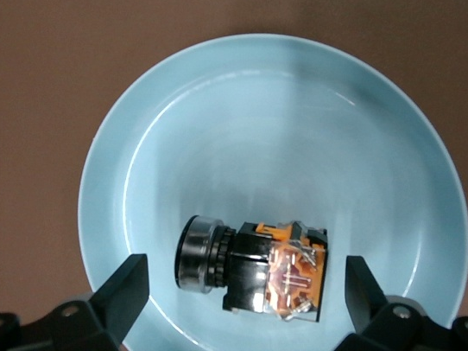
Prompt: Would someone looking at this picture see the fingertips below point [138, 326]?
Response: No.

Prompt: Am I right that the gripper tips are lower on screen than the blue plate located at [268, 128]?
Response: Yes.

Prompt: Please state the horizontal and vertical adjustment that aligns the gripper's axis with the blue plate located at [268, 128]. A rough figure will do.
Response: 0.01 meters right, then 0.07 meters up.

